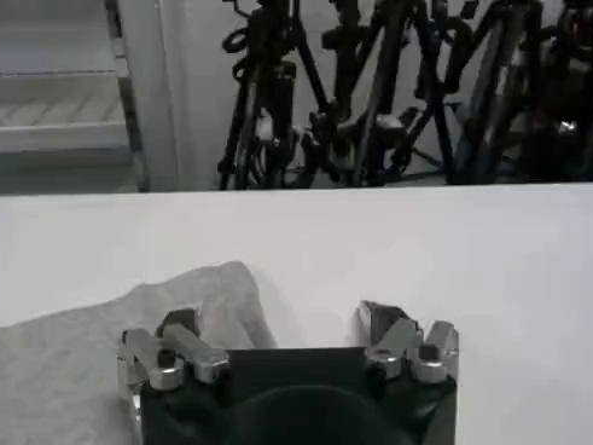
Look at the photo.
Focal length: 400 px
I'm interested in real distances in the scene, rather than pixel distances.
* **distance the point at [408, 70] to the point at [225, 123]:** 53.7cm
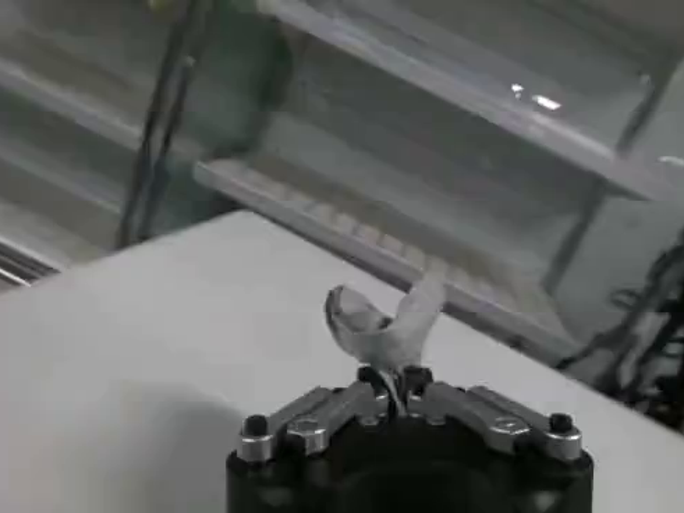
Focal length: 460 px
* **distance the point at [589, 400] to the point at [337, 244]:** 56.5cm
